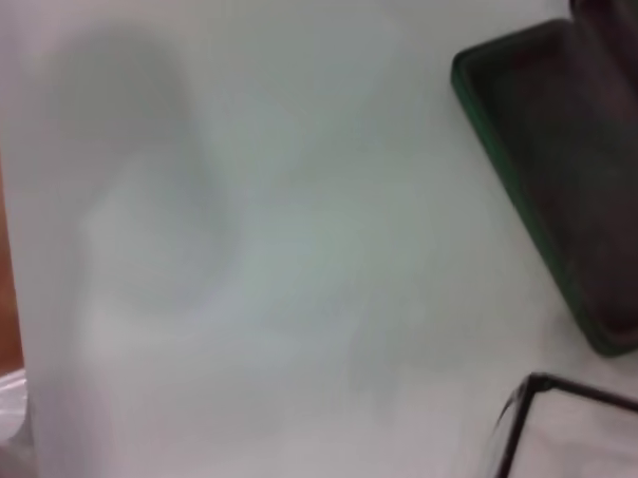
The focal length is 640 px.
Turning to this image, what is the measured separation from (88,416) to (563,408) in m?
0.209

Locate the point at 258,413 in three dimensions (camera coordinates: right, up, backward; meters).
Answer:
(-0.027, -0.078, -0.288)

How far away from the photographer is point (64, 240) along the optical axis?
0.316 m

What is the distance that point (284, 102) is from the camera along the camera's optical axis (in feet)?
1.067

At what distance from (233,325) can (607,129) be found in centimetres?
20.1

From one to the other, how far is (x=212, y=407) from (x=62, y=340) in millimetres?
78

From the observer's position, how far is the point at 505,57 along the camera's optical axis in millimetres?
324

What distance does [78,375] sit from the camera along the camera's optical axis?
295 millimetres

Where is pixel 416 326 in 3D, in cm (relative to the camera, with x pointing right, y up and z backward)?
(4.5, -4.0, -29.3)

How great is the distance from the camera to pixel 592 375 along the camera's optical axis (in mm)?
281

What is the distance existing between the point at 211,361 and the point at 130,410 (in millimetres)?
42

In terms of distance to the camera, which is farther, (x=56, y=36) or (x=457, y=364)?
(x=56, y=36)

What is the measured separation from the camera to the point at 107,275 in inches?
12.15

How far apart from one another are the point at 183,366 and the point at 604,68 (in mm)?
250

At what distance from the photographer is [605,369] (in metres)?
0.281

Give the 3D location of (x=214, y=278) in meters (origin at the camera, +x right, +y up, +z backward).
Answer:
(-0.050, -0.019, -0.309)

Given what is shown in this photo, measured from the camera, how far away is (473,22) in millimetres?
332

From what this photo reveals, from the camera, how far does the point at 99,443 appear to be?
28.5 centimetres

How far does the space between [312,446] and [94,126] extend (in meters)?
0.195
